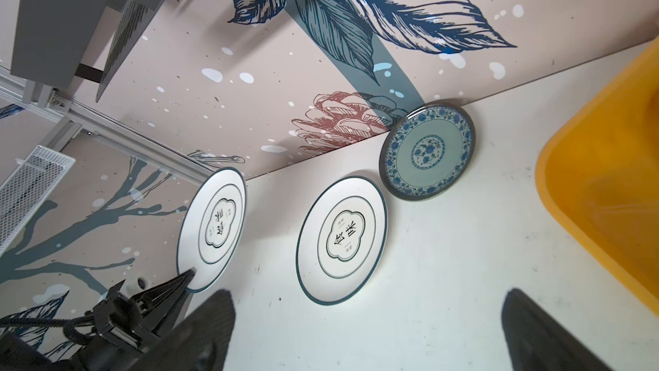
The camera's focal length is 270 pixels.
**Question:** If the goal is to get the teal plate @ (430,141) farther from the photo's vertical midline, should I tap its left or right side?
**Answer:** left

**Question:** To centre the teal plate @ (430,141) in a zoomed-in view, which direction should the image itself be dragged, left or right?
**Answer:** left

